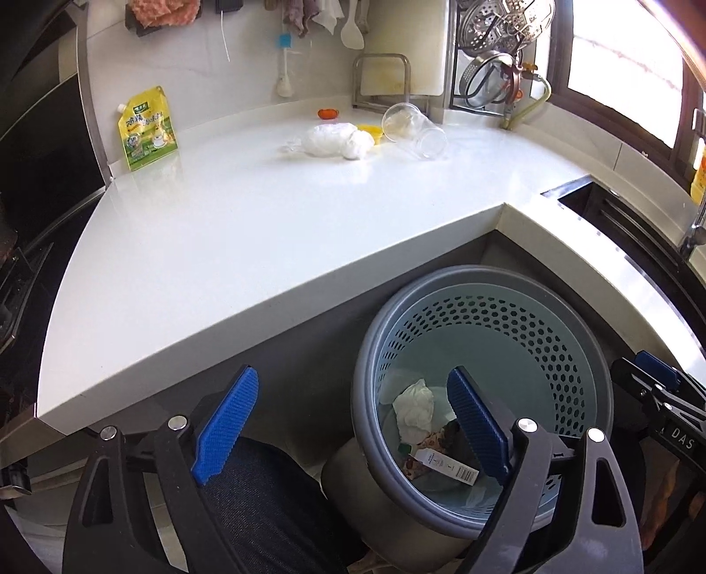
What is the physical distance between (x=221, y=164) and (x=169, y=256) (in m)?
0.22

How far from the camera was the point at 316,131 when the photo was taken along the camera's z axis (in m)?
0.29

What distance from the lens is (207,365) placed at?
0.16m

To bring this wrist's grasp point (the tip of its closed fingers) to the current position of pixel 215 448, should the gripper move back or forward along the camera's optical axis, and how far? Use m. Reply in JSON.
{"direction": "back", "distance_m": 0.063}

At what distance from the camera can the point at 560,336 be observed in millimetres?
246

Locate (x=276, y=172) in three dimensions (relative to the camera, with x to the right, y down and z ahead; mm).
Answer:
(-91, -146, 290)

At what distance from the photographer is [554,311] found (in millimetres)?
246

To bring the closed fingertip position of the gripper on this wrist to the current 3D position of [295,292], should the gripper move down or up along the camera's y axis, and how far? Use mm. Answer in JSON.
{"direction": "up", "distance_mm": 37}

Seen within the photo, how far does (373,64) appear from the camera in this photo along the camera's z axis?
1.646 feet

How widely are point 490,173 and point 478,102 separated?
41.1cm

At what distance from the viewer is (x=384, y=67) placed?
48.2 cm

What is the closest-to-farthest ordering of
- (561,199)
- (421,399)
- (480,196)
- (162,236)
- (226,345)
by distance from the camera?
(226,345) → (162,236) → (480,196) → (561,199) → (421,399)

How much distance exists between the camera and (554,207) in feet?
0.86

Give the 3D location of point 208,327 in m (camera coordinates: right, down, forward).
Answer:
(-0.085, 0.019, 0.141)

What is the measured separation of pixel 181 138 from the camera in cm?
45.4

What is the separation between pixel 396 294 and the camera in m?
0.25

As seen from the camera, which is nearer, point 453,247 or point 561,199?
point 453,247

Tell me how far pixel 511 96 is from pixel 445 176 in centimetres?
43.1

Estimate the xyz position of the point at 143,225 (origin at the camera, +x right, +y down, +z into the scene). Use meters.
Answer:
(-0.231, -0.077, 0.226)

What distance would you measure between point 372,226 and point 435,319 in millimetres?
154

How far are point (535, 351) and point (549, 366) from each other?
28 mm

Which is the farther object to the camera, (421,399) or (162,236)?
(421,399)

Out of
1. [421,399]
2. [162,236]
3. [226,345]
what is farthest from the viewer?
[421,399]

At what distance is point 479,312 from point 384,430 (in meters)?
0.24

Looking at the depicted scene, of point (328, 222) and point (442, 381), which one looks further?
point (442, 381)

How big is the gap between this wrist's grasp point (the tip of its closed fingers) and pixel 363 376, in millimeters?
72

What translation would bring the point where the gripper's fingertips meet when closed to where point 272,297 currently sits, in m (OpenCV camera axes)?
(-0.048, -0.034, 0.027)
